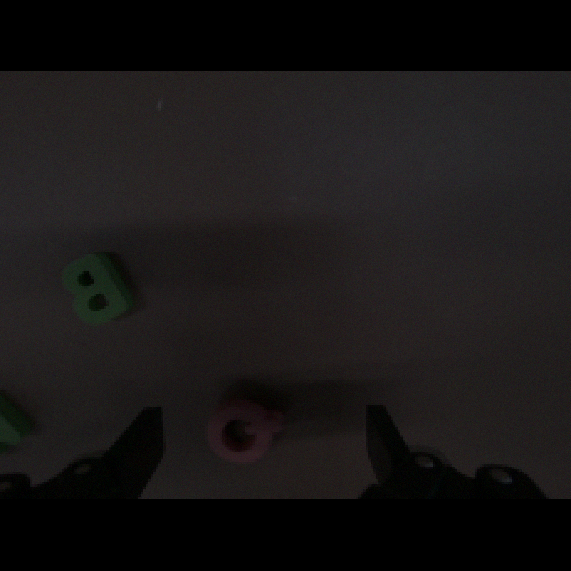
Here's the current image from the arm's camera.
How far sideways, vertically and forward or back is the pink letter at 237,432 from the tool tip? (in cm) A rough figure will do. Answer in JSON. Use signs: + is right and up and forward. {"right_cm": -2, "up_cm": -2, "forward_cm": 2}
